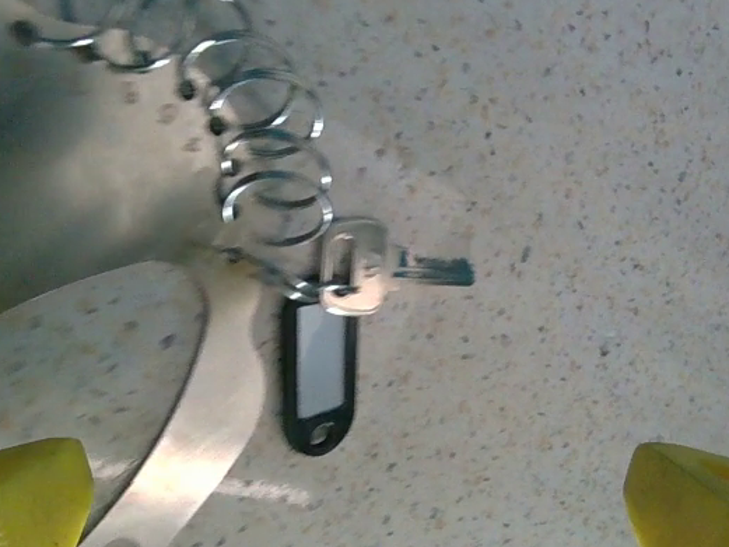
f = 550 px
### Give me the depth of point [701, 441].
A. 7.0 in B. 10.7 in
B

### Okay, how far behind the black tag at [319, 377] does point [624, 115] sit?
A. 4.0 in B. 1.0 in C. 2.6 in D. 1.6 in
D

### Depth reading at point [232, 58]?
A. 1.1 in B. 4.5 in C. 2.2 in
B

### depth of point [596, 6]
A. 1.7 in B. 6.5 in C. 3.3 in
B

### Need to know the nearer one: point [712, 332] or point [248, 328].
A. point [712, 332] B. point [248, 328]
B

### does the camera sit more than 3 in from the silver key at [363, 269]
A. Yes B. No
A

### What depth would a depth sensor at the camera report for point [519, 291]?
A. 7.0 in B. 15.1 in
A

